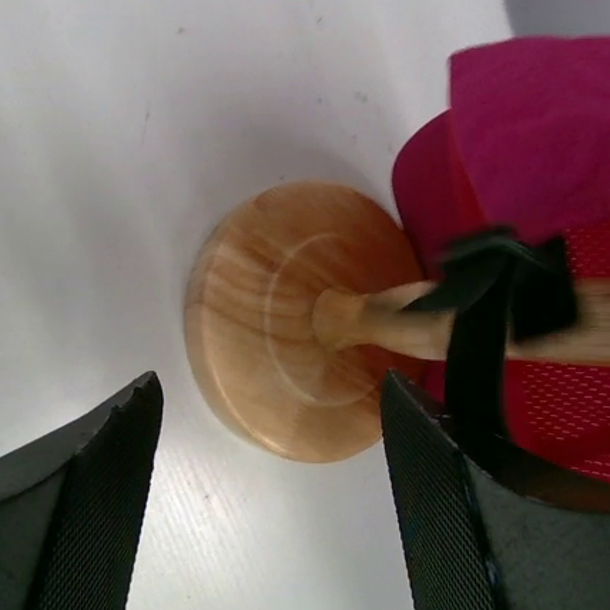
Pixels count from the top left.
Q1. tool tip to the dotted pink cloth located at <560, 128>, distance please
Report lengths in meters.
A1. 0.100 m

